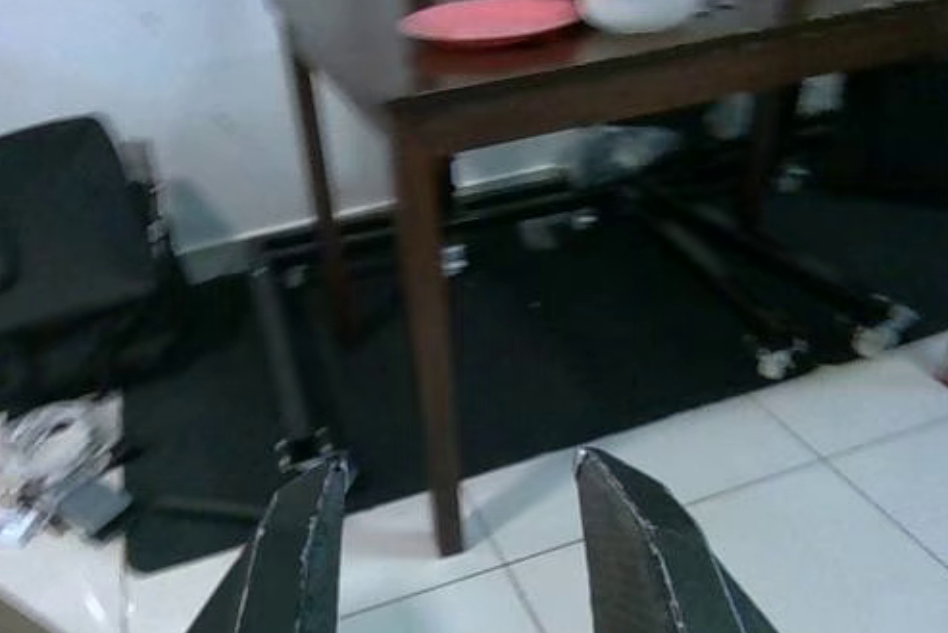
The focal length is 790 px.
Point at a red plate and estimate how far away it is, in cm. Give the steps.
Position in the image: (498, 20)
Edges: (401, 32), (575, 13)
Span in pixels = sqrt((575 - 401)^2 + (32 - 13)^2) = 175 px
Physical span ≈ 18.9 cm
Distance from the camera = focal length * physical span / span in pixels = 790 * 18.9 / 175 = 85.3 cm
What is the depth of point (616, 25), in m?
0.813
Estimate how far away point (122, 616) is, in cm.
103.1
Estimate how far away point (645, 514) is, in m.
0.087
